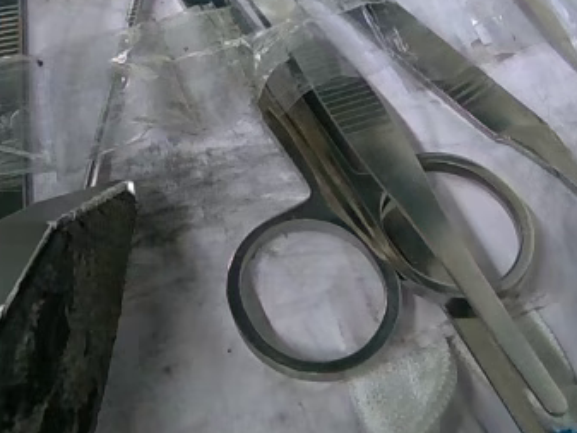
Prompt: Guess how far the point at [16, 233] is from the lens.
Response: Its depth is about 7.8cm.

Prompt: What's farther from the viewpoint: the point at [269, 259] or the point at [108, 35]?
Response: Looks like the point at [108, 35].

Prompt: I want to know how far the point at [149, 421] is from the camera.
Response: About 8.6cm.

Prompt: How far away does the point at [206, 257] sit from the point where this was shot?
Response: Close to 10.0cm.

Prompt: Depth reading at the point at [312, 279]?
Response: The depth is 9.7cm.

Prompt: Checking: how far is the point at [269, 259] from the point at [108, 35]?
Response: About 6.0cm, straight-line.

